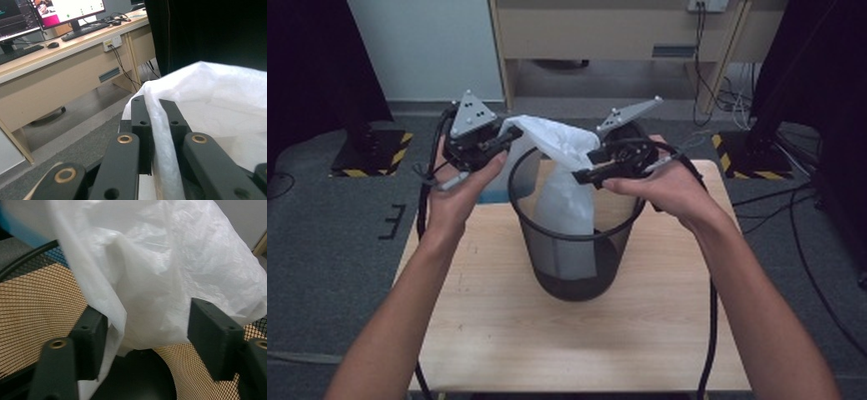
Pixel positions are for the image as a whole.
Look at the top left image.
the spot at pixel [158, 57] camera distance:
155 cm
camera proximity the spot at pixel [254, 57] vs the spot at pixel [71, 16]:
the spot at pixel [254, 57]
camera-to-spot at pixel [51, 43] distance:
143 cm
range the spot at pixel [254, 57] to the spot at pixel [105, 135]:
123 cm
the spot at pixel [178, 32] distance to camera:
143 cm
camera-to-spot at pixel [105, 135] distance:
152 cm
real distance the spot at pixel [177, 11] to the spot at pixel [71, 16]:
92 cm
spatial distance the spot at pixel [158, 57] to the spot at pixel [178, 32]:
25 cm
